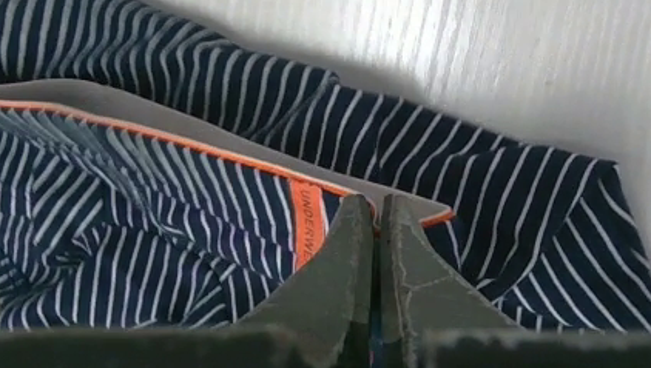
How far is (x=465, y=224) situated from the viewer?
0.196 m

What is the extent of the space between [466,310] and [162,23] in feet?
0.611

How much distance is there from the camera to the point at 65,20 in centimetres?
25.2

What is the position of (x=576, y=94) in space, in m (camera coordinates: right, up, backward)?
(0.072, 0.025, -0.183)

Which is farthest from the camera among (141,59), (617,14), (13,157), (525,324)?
(13,157)

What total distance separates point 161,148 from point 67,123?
4.3 centimetres

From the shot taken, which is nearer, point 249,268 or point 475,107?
point 475,107

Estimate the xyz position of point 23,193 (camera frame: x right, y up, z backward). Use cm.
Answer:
(-12.7, -0.3, -29.5)

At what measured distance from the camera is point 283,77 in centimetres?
21.8

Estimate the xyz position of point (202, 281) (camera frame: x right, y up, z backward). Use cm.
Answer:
(-4.5, -3.6, -25.9)

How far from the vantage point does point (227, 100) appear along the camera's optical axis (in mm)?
228

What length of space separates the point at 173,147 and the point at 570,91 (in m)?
0.126

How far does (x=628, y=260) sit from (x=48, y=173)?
222 mm

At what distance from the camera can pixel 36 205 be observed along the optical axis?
0.951 ft

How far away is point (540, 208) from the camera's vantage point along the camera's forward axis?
187 millimetres

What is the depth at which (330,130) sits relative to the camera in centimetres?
21.1

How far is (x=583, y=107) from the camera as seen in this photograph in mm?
183

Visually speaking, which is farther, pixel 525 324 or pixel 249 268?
pixel 249 268

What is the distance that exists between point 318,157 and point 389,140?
0.024m

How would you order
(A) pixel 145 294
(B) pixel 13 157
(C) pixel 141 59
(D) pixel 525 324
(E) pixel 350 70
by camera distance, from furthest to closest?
(B) pixel 13 157 → (A) pixel 145 294 → (C) pixel 141 59 → (E) pixel 350 70 → (D) pixel 525 324

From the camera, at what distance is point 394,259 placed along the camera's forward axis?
0.338 feet

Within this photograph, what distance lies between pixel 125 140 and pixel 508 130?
128mm

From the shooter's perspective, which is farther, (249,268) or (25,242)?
(25,242)
